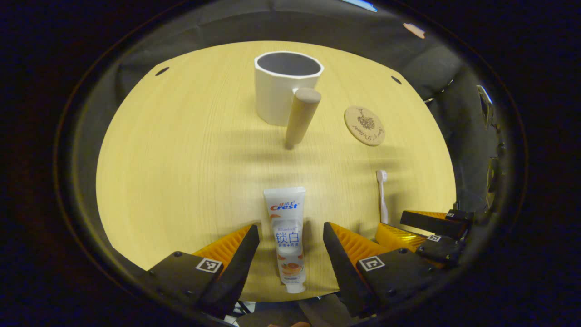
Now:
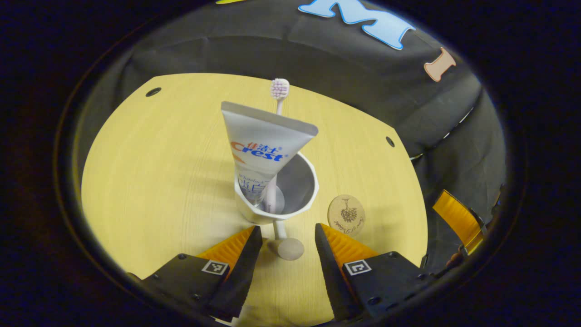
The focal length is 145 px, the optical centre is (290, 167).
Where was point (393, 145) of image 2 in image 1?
[400, 83]
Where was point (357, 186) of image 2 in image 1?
[372, 106]
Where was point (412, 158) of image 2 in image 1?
[424, 100]
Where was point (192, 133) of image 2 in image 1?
[210, 80]
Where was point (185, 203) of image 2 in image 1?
[210, 124]
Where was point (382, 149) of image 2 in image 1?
[390, 85]
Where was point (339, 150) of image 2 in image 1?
[347, 80]
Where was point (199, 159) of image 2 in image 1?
[220, 92]
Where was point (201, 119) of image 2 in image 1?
[216, 71]
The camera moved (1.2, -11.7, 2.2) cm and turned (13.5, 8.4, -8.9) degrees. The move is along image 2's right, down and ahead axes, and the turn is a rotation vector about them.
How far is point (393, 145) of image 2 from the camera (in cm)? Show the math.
Same point in image 1: (400, 83)
Lens distortion: too large to triangulate
Depth ≈ 51.3 cm
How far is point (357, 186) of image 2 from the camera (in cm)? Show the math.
Same point in image 1: (372, 106)
Lens distortion: too large to triangulate
Depth ≈ 31.8 cm
